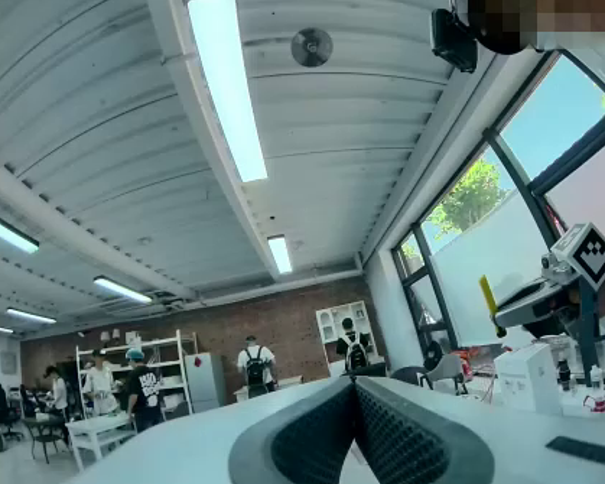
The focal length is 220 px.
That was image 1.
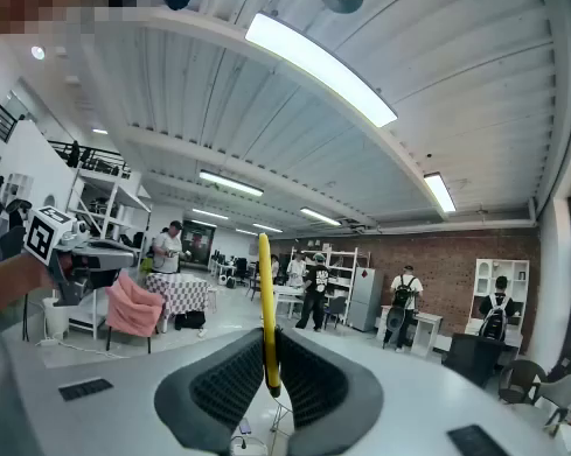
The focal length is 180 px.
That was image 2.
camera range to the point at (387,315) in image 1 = 4.40 m
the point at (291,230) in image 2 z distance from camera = 7.79 m
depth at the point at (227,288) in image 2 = 6.71 m
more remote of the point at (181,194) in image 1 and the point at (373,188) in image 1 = The point at (373,188) in image 1
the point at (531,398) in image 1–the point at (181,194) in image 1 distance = 3.91 m
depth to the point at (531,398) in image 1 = 0.77 m
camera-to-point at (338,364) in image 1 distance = 4.41 m
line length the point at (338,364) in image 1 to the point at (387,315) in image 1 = 1.61 m
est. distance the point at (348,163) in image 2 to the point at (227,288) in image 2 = 6.25 m
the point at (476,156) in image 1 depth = 1.90 m
